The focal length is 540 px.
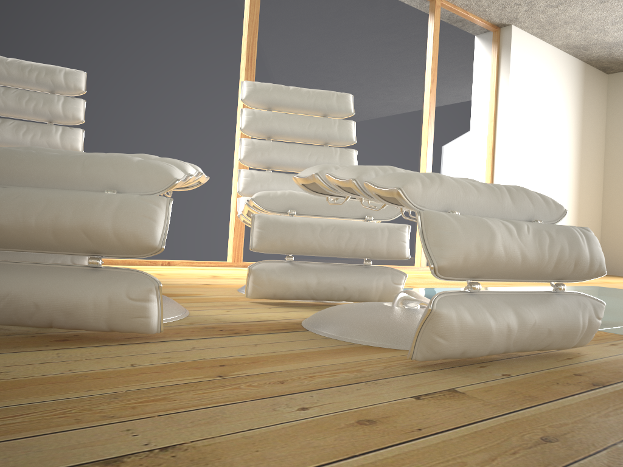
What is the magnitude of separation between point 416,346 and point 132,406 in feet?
1.74

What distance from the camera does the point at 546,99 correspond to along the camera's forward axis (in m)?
5.74

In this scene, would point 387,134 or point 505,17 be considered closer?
point 387,134

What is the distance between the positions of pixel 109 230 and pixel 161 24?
2561 millimetres

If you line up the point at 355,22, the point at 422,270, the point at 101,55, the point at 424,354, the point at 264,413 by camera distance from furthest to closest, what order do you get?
the point at 422,270, the point at 355,22, the point at 101,55, the point at 424,354, the point at 264,413

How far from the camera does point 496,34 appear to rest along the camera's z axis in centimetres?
542

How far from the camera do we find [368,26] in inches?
171

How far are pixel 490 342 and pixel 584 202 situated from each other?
19.6ft

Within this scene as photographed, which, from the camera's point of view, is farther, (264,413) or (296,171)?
(296,171)

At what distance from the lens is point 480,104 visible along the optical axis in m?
5.27

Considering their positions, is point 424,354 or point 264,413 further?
point 424,354

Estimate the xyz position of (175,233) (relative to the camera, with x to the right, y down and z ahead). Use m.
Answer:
(-0.84, 0.10, 3.34)

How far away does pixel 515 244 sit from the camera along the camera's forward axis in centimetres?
108

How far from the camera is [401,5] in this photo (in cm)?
457

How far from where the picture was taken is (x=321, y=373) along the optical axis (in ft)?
3.09

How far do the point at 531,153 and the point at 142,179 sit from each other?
5142 mm

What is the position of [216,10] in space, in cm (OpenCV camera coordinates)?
(-61, -135, 350)

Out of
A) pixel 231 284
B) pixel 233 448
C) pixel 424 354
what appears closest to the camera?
pixel 233 448

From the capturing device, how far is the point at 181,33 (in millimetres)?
3352

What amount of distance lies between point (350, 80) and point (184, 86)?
141 centimetres

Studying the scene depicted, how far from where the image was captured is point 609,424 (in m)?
0.76

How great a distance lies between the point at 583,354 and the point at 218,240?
2.58 meters

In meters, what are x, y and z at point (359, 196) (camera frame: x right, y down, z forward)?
(0.12, -0.05, 1.35)
